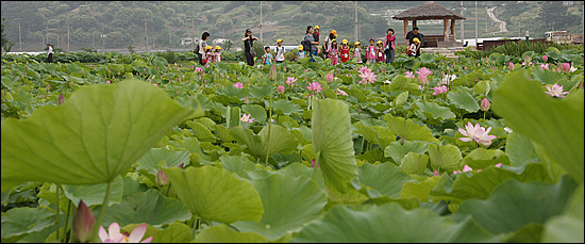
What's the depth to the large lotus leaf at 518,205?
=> 262.9 centimeters.
